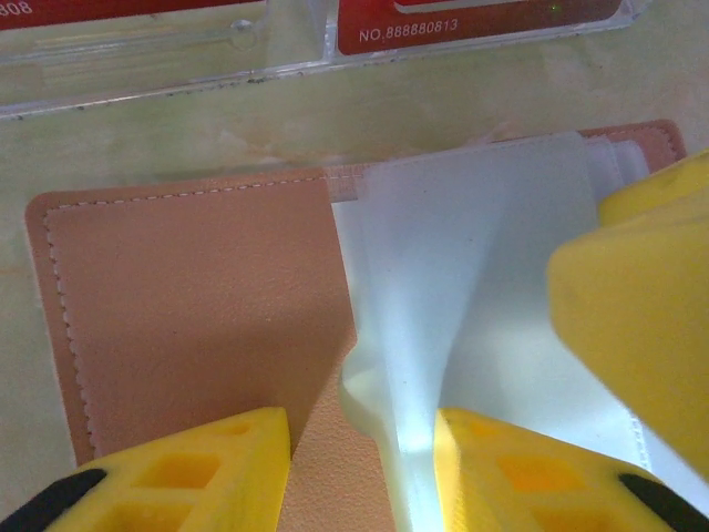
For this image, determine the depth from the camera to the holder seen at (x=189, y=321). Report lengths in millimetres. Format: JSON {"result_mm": 93}
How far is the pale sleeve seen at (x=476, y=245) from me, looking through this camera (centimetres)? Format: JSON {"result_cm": 10.0}
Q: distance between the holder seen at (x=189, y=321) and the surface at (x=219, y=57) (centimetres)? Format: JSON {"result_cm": 6.5}
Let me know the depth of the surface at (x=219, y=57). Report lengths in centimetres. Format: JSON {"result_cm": 10.7}
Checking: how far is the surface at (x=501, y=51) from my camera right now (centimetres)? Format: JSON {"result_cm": 12.3}
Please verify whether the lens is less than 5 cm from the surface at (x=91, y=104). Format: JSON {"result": false}
